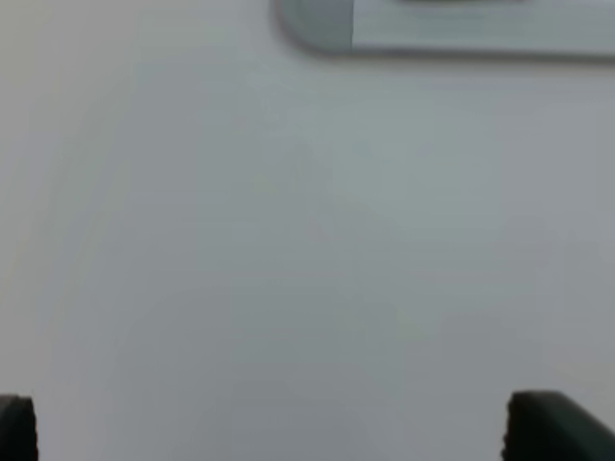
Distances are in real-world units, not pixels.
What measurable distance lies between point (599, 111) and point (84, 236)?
16.1cm

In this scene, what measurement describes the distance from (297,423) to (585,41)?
0.145m

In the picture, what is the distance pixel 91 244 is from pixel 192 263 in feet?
0.104

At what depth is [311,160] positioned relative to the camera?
29.5 centimetres

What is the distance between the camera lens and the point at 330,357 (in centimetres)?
29.9

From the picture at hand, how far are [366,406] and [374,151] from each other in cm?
7.8

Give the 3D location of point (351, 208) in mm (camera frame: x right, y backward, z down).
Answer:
(13, -297, -7)

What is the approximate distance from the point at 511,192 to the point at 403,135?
0.121 ft

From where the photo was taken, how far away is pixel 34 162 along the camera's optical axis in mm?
290

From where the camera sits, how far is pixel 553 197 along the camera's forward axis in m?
0.300

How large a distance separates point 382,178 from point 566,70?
6.4cm

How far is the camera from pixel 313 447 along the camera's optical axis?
0.300 m

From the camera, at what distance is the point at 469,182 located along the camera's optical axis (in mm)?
298

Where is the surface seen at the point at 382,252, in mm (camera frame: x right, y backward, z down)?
(23, -298, 7)

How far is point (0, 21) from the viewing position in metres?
0.286

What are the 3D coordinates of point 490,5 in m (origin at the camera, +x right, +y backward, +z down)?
(0.055, -0.296, -0.068)

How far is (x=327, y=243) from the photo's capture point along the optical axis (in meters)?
0.297

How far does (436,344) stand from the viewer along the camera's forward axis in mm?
300
